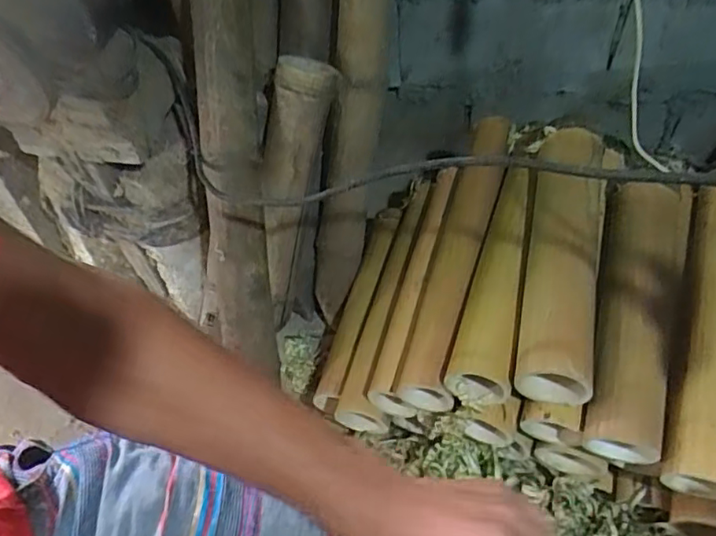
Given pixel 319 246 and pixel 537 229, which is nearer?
pixel 537 229

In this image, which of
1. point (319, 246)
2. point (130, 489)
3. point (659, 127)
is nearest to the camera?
point (130, 489)

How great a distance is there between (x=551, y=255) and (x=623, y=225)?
0.360ft

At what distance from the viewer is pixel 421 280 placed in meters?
0.773

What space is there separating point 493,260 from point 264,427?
43.3cm

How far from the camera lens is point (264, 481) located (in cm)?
35.0

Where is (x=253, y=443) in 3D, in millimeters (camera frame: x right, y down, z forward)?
(-62, 104, 344)

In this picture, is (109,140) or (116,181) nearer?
(109,140)

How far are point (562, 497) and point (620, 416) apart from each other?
0.141 meters

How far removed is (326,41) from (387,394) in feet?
1.376

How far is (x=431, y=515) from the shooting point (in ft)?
1.071

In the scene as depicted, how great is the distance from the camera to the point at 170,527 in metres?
0.409

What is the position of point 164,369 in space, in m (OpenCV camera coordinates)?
(-0.111, 0.058, 0.332)

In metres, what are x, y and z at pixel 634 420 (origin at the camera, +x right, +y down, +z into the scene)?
(0.263, 0.145, 0.551)

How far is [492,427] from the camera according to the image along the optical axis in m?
0.634

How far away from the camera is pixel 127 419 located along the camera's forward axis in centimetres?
33.7

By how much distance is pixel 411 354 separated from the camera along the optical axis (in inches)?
26.99

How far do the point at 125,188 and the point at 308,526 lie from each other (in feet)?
1.717

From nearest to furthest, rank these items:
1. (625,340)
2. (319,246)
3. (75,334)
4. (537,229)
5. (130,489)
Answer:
(75,334) → (130,489) → (625,340) → (537,229) → (319,246)

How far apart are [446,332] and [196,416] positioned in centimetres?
39.6

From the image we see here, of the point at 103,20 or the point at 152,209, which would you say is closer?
the point at 103,20

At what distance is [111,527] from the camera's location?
394mm

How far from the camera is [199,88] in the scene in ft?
2.159
